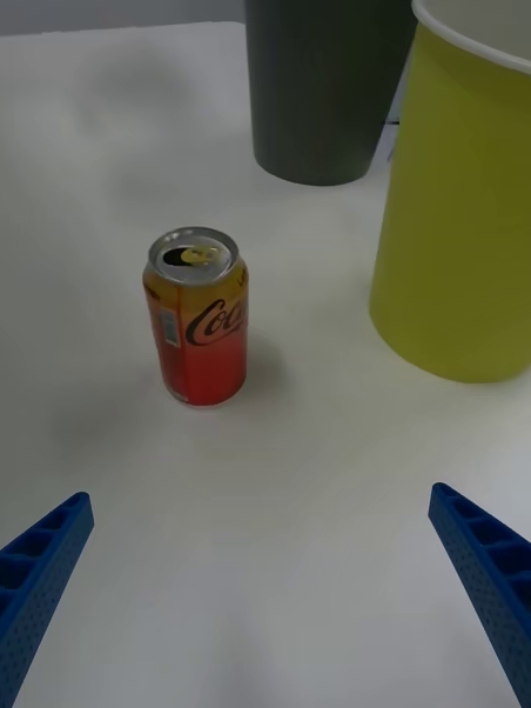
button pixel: Not found.
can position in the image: (197, 318)
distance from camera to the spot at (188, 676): 0.24 m.
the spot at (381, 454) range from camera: 0.33 m.
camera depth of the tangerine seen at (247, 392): Tangerine not found.
